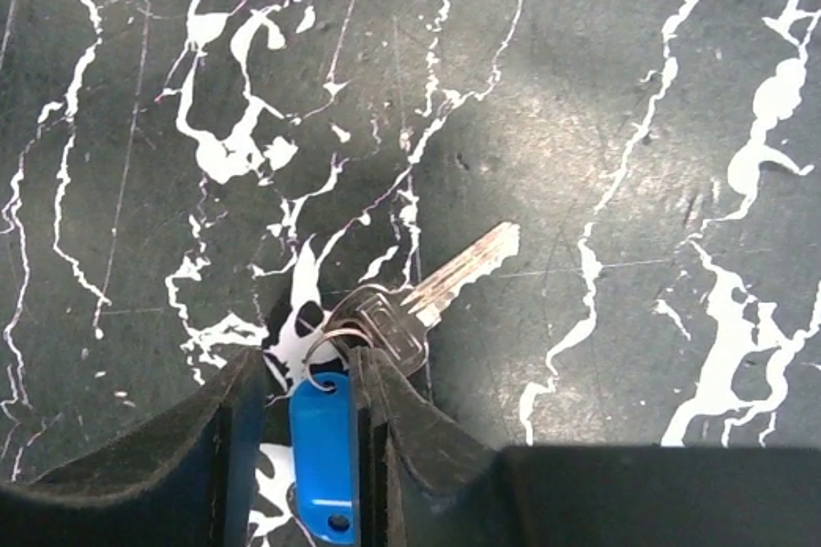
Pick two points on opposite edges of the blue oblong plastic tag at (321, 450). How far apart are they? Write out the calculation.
Physical span ≈ 4.5 cm
Endpoints: (320, 374), (323, 540)
Span in pixels = √((323 - 320)² + (540 - 374)²) = 166 px
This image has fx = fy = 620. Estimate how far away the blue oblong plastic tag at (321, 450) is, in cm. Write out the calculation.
Distance = focal length × physical span / span in pixels = 620 × 4.5 / 166 = 16.8 cm
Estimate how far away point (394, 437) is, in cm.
8.8
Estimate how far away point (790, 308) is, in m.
0.140
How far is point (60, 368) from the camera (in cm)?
17.1
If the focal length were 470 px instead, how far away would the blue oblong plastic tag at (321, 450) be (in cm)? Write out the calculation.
Distance = focal length × physical span / span in pixels = 470 × 4.5 / 166 = 12.7 cm
